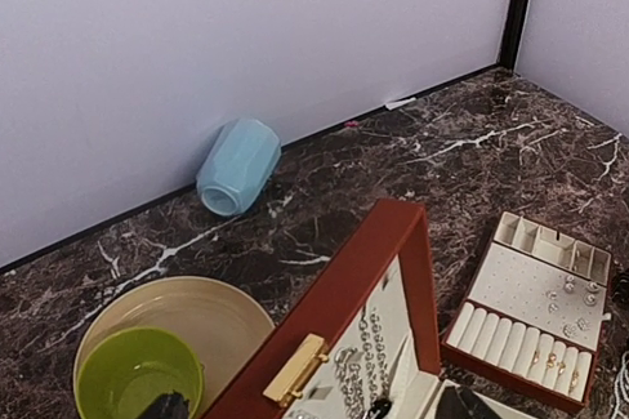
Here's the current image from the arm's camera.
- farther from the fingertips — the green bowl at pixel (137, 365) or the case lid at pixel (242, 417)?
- The green bowl
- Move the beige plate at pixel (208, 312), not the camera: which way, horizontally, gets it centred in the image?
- Right
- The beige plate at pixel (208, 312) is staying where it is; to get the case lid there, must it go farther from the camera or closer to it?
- Farther
